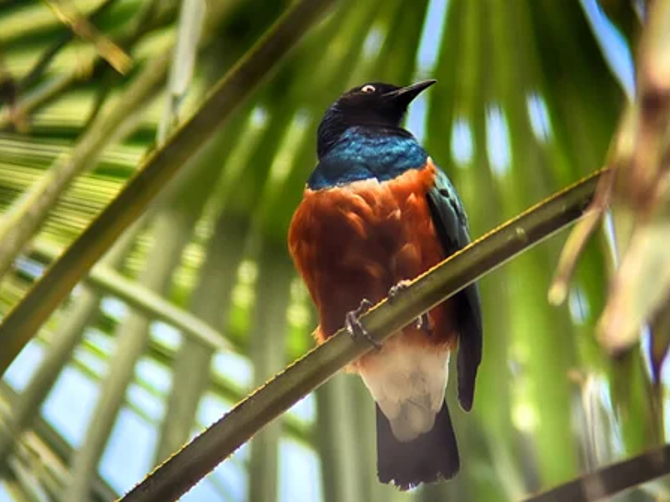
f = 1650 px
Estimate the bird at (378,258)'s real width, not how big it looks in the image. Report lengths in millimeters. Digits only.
70
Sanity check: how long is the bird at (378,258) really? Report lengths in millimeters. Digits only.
170
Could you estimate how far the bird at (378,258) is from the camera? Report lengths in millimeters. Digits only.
702
